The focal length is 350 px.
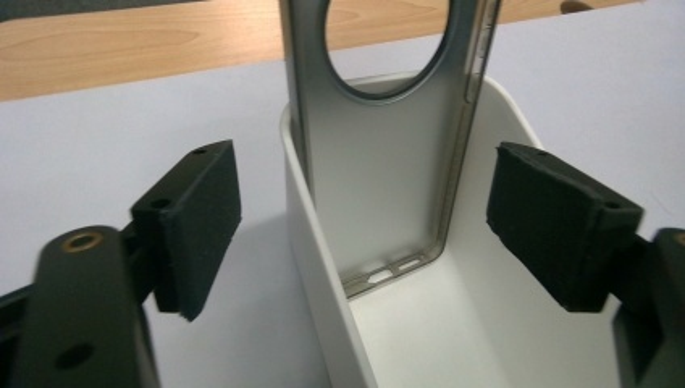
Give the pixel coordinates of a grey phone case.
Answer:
(380,162)

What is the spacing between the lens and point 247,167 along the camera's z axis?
8.54 inches

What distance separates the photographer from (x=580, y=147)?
27.2 centimetres

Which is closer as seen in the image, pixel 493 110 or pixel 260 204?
pixel 493 110

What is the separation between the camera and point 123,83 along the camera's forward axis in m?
0.254

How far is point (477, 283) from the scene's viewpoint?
0.187 m

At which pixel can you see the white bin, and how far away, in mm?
(323, 267), 105 mm

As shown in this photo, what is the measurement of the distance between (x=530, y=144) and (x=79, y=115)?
0.819ft

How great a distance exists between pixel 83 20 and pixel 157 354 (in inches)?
10.37

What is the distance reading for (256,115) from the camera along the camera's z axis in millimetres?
235

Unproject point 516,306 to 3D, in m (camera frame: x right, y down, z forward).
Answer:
(0.082, 0.053, 0.164)

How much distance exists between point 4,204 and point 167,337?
11.4cm

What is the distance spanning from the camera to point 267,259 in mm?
195

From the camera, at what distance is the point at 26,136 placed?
0.203 m

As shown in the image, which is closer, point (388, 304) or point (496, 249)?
point (496, 249)

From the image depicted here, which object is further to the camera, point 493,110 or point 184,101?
point 184,101

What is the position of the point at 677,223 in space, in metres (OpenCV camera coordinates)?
(0.246, 0.022, 0.255)

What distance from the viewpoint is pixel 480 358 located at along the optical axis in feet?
0.614

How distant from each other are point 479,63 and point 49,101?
0.814 feet
